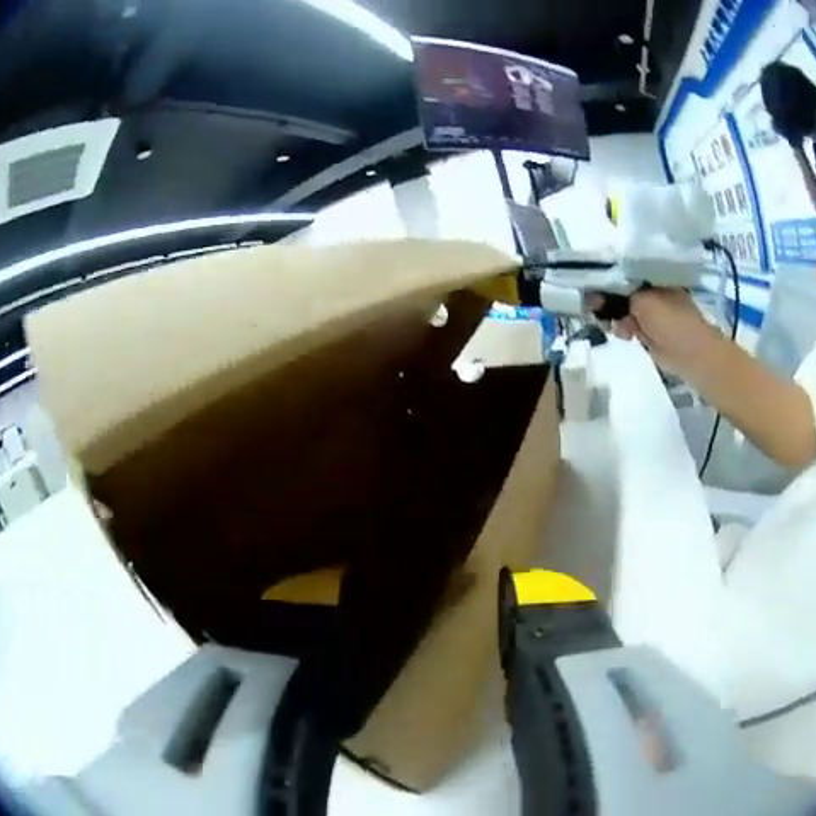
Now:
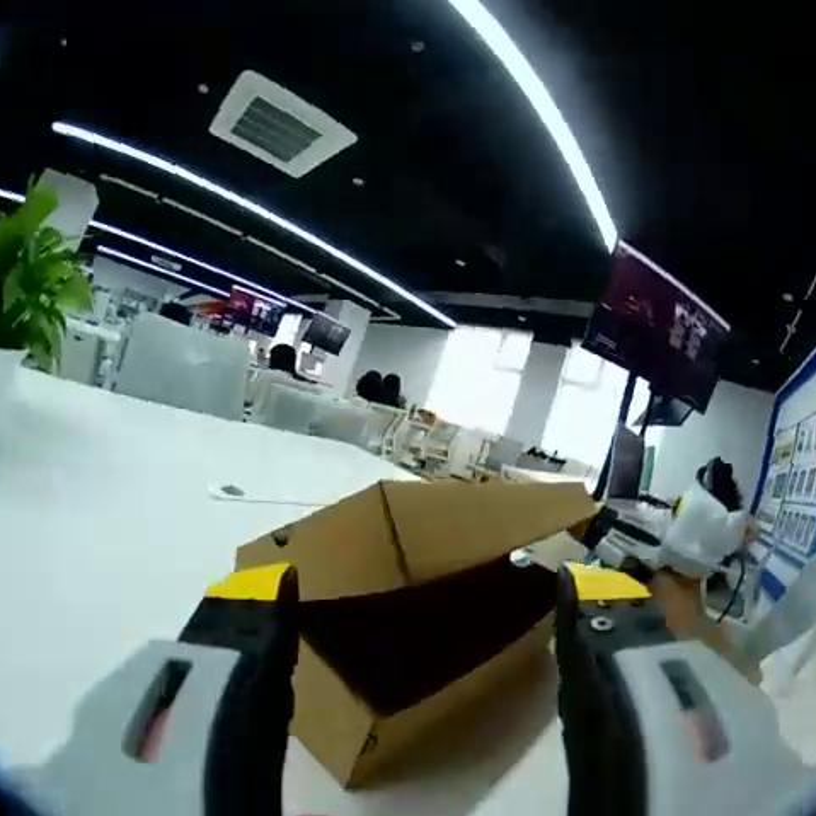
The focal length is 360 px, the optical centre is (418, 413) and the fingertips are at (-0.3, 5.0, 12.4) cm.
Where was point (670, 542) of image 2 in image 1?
[628, 255]
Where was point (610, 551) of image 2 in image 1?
[561, 295]
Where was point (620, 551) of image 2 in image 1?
[573, 289]
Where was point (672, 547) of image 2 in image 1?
[633, 258]
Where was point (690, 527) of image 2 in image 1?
[642, 219]
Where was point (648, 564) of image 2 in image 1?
[616, 291]
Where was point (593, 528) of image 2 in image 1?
[525, 283]
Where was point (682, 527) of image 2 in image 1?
[632, 226]
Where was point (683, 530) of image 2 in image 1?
[636, 228]
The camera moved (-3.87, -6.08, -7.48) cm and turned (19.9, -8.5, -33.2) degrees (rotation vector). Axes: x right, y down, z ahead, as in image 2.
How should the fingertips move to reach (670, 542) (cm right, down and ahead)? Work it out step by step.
Match in image 1: (628, 255)
Lens distortion: too large to triangulate
Depth ≈ 24.7 cm
Right of the camera ≈ 22.4 cm
Down from the camera ≈ 11.5 cm
From the fingertips = (right, down, depth) - fingertips = (22.4, 11.5, 24.7) - (-0.3, 5.0, 12.4) = (22.7, 6.5, 12.3) cm
Between the fingers? no
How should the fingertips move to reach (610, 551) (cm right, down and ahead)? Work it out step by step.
Match in image 1: (561, 295)
Lens distortion: too large to triangulate
Depth ≈ 28.5 cm
Right of the camera ≈ 18.0 cm
Down from the camera ≈ 12.9 cm
From the fingertips = (right, down, depth) - fingertips = (18.0, 12.9, 28.5) - (-0.3, 5.0, 12.4) = (18.3, 7.9, 16.1) cm
Between the fingers? no
